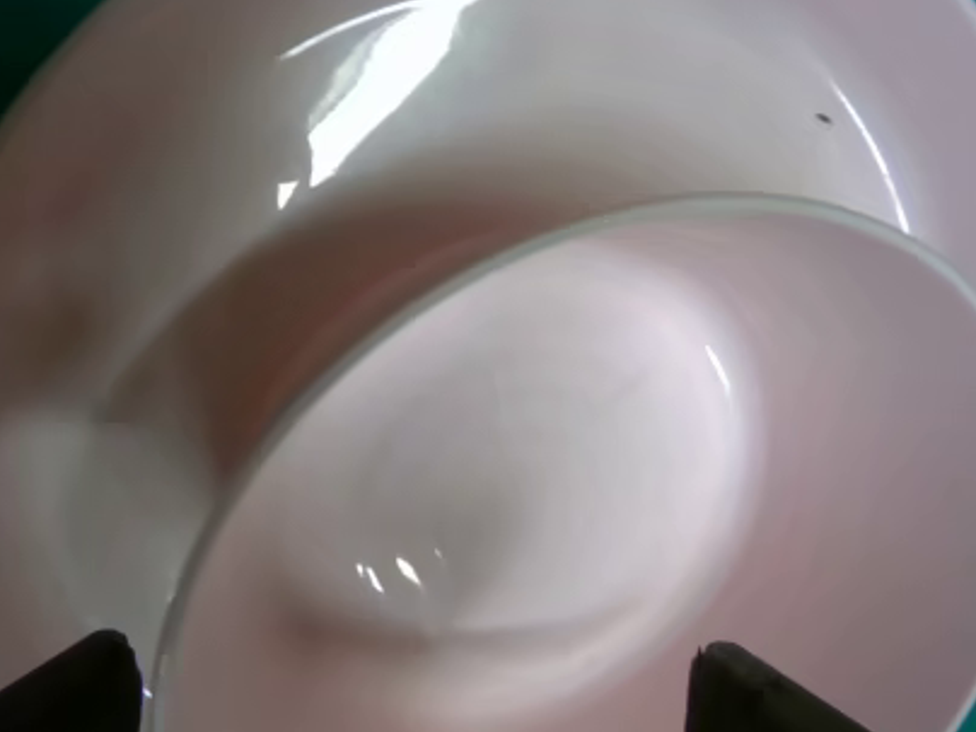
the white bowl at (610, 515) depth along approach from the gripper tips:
5.4 centimeters
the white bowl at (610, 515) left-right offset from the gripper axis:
right: 3.8 centimeters
